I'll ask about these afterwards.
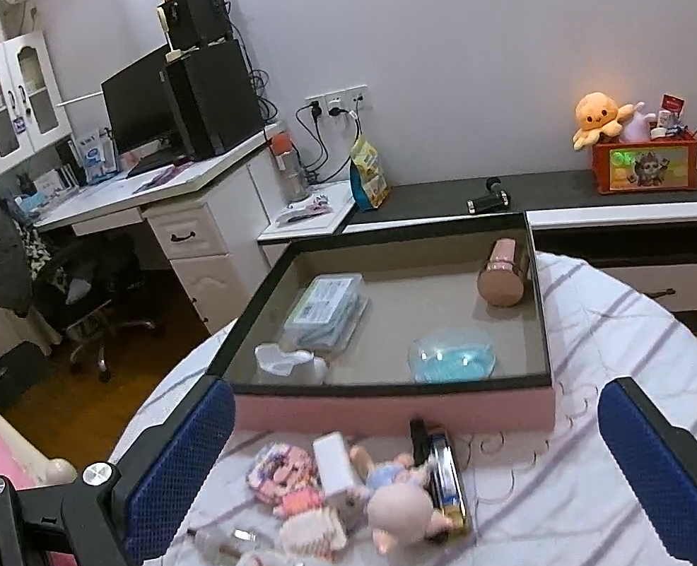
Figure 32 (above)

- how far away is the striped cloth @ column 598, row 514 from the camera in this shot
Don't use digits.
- twenty-one centimetres
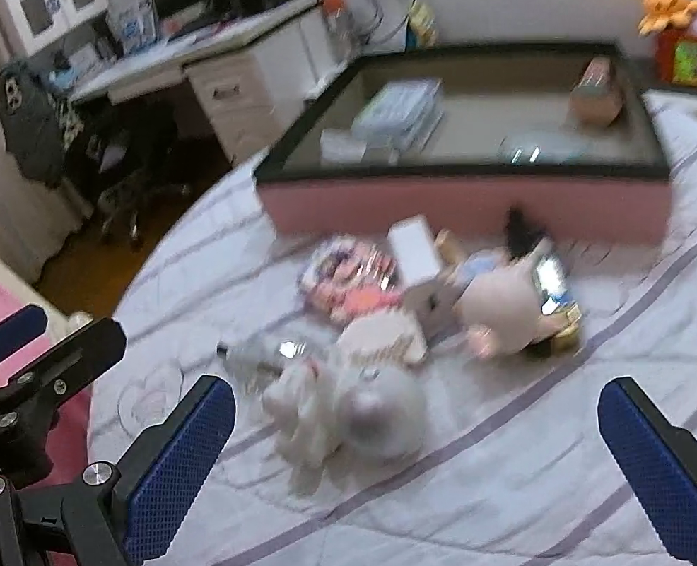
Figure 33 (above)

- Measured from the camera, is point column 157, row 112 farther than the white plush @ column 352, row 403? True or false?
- true
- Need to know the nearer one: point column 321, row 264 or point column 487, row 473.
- point column 487, row 473
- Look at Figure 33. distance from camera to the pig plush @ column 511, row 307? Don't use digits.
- eighteen centimetres
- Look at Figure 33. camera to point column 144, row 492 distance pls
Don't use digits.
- seven centimetres
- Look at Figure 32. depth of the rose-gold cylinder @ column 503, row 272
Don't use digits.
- thirty-eight centimetres
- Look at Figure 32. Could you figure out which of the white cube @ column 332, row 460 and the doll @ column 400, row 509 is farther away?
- the white cube
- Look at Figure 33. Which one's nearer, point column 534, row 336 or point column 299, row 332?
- point column 534, row 336
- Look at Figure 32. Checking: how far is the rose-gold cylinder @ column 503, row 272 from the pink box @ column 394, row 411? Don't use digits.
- seventeen centimetres
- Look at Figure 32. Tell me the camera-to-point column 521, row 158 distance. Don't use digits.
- one hundred thirty-four centimetres
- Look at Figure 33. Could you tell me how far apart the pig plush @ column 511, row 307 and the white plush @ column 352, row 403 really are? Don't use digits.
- eight centimetres
